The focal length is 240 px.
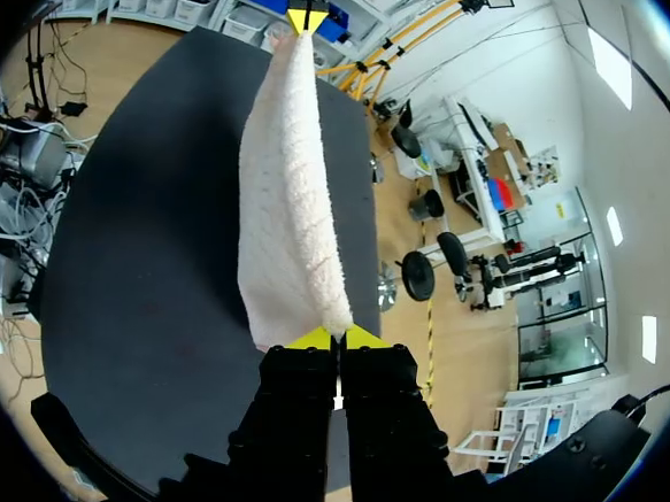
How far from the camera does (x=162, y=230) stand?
1.044 feet

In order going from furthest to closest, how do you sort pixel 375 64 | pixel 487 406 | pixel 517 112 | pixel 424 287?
1. pixel 487 406
2. pixel 517 112
3. pixel 375 64
4. pixel 424 287

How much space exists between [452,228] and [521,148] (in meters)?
1.436

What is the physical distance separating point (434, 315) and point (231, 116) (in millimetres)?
1993

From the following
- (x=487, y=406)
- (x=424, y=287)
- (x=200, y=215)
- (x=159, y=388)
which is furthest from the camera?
(x=487, y=406)

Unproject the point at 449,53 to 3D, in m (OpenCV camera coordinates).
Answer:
(1.013, -1.748, 1.427)

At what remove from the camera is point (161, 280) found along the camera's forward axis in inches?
11.87

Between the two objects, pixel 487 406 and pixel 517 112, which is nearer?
pixel 517 112

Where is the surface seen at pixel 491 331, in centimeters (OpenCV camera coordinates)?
(199.3, 105.7, 251.8)

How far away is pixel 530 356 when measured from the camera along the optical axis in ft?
9.596

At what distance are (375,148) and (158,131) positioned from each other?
1906mm

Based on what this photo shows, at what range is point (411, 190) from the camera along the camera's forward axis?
2156 millimetres

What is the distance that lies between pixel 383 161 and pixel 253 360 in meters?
2.006

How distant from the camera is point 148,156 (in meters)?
0.319

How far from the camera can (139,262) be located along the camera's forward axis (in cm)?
28.4

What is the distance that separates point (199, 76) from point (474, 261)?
2.775 meters

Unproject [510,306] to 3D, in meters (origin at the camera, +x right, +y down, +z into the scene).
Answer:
(2.946, 0.964, 3.221)

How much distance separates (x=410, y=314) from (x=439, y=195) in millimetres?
1022

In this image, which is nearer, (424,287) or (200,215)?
(200,215)

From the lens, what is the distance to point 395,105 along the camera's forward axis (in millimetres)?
2131

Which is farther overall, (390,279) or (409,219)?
(409,219)

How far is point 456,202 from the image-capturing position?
8.848 feet

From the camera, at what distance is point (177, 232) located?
0.334 meters
